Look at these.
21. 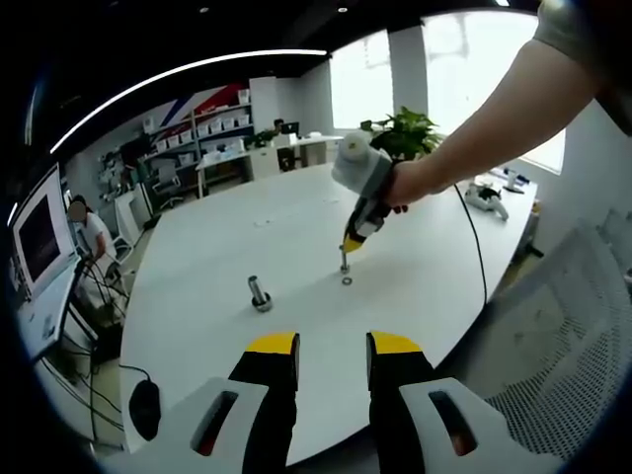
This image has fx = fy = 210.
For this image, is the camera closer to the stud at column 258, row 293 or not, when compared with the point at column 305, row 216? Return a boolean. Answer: true
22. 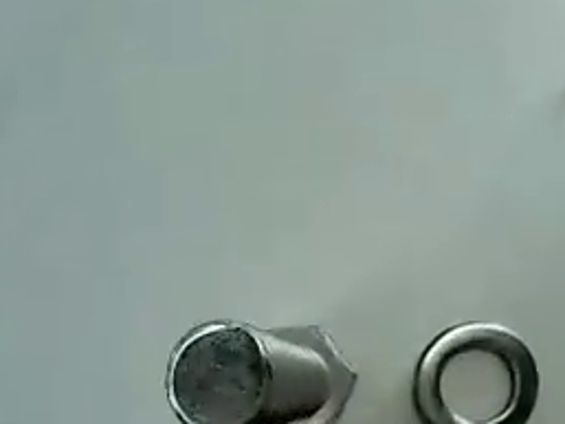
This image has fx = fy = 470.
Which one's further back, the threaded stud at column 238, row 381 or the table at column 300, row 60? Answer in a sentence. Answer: For the threaded stud at column 238, row 381 versus the table at column 300, row 60, the deeper object is the table.
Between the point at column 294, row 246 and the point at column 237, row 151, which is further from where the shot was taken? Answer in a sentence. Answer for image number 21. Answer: As for the point at column 237, row 151 and the point at column 294, row 246, the farther away is the point at column 237, row 151.
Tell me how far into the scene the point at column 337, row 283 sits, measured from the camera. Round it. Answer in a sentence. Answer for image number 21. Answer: From where the picture was taken, the point at column 337, row 283 is about 39 cm away.
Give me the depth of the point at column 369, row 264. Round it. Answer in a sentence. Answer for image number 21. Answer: The point at column 369, row 264 appears at a camera distance of 44 cm.
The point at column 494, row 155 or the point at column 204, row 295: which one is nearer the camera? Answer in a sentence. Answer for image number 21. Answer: Measured from the camera, the closer of the point at column 494, row 155 and the point at column 204, row 295 is the point at column 494, row 155.
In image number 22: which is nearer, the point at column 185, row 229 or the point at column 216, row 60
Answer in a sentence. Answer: Between the point at column 185, row 229 and the point at column 216, row 60, the one more in the foreground is the point at column 185, row 229.
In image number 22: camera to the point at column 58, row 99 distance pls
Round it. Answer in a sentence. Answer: The camera is separated from the point at column 58, row 99 by 20 cm.
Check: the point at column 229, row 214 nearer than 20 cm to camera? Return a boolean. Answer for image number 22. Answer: true
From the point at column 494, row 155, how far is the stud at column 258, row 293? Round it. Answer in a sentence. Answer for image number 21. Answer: distance from the point at column 494, row 155 to the stud at column 258, row 293 is roughly 41 cm
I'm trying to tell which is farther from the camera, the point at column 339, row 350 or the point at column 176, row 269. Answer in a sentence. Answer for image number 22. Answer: Of the point at column 339, row 350 and the point at column 176, row 269, the one farther from the camera is the point at column 176, row 269.
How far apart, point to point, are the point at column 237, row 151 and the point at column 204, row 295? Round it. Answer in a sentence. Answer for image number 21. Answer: The 3D distance between the point at column 237, row 151 and the point at column 204, row 295 comes to 311 cm.
